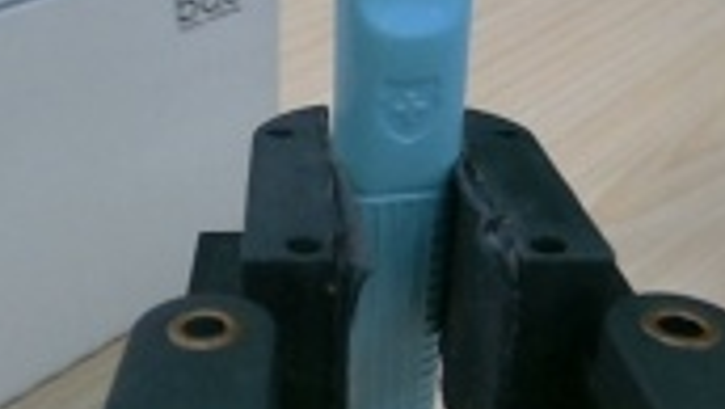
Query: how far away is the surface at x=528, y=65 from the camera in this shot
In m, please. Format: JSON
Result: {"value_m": 0.40}
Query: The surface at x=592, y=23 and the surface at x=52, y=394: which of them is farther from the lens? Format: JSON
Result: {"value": "surface at x=592, y=23"}
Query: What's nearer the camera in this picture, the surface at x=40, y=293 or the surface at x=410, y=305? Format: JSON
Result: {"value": "surface at x=410, y=305"}
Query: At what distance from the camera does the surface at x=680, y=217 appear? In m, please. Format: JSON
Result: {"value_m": 0.31}
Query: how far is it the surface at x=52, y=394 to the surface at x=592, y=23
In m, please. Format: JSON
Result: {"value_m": 0.30}
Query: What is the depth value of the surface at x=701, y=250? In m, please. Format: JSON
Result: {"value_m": 0.30}
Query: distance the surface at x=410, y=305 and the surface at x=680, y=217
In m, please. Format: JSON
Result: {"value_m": 0.25}
